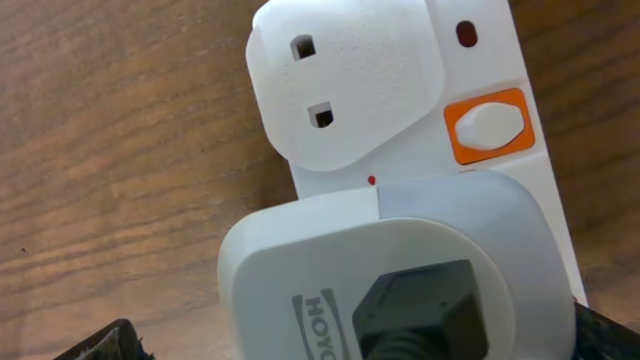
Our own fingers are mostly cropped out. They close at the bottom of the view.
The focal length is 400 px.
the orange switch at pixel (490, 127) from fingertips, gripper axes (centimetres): 4.4 right; 4.5 up; 2.8 forward
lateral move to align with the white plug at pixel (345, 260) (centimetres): 0.6 right
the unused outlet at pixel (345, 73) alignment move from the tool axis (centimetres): 0.8 right; 5.6 up
